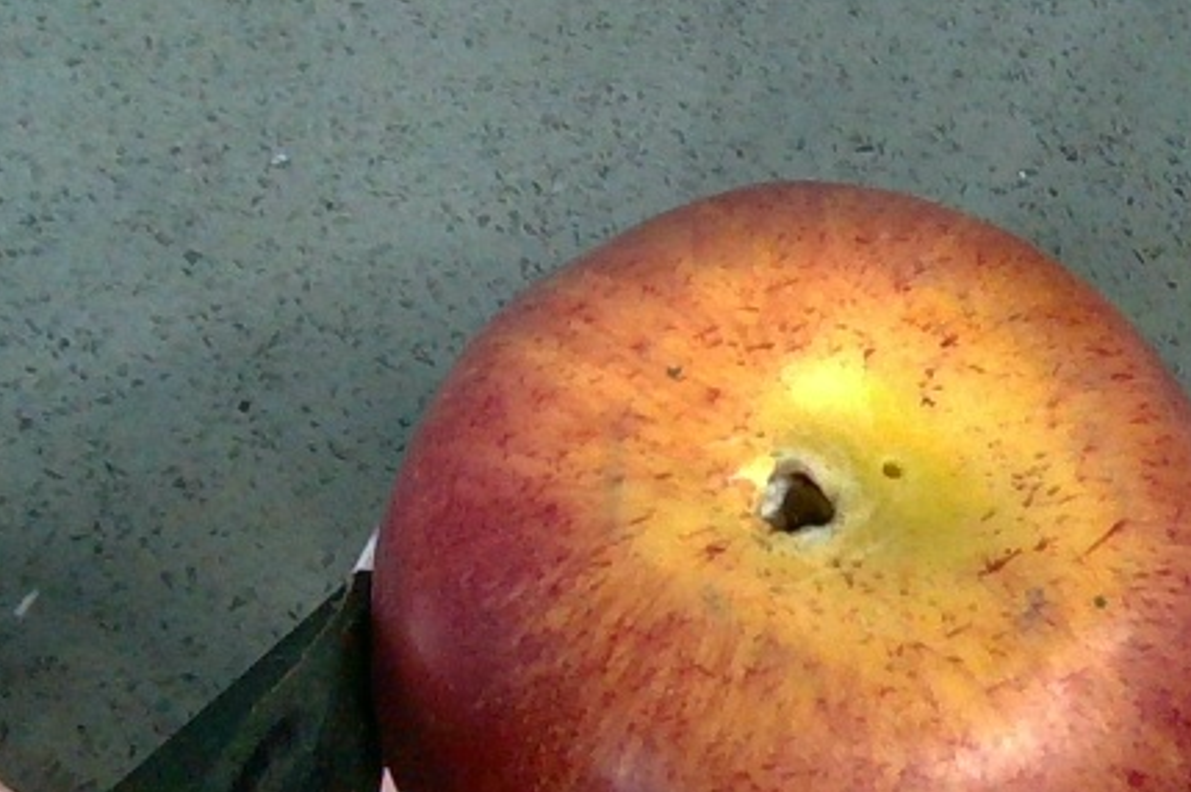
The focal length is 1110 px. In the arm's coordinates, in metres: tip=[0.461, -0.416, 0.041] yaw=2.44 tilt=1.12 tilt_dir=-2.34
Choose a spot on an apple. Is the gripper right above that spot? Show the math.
Apple: at (821, 605)
Spot straight below the gripper: (784, 617)
Offset right in the image ≈ -0.004 m
Offset up in the image ≈ -0.010 m
Image right, in the arm's axes = (cos(yaw), sin(yaw)) = (cos(2.44), sin(2.44)) = (-0.764, 0.645)
Image up, in the arm's axes = (-sin(yaw), cos(yaw)) = (-0.645, -0.764)
Move = offset right × image right + offset up × image up = -0.004 × (-0.764, 0.645) + (-0.010) × (-0.645, -0.764) = (0.010, 0.005) m
Target = tip + move = (0.461, -0.416) + (0.010, 0.005) = (0.471, -0.411) m
Distance to move = √(0.010² + 0.005²) = 0.011 m
Lined up (within 0.02 m)? 0.011 < 0.02, so yes
